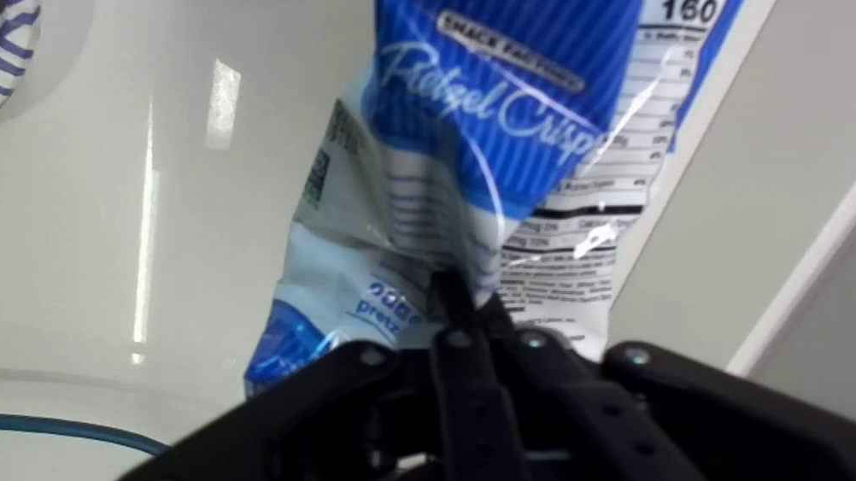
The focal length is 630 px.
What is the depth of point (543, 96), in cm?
11.7
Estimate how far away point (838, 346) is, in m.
0.348
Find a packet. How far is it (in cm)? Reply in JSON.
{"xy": [496, 144], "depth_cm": 12.0}
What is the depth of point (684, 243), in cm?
42.3
